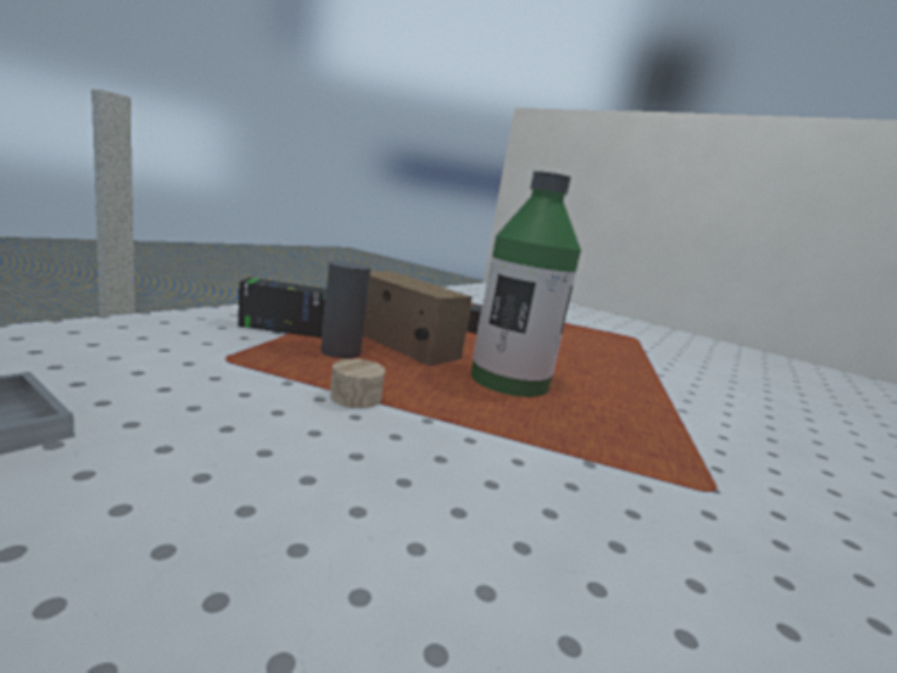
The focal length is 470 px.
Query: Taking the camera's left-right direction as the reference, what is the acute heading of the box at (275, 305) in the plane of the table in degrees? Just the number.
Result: 3
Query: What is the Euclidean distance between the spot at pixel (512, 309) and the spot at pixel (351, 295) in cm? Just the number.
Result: 13.0
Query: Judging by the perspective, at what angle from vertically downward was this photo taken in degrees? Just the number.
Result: 75
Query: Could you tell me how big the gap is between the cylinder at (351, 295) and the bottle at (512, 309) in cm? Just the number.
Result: 9.7
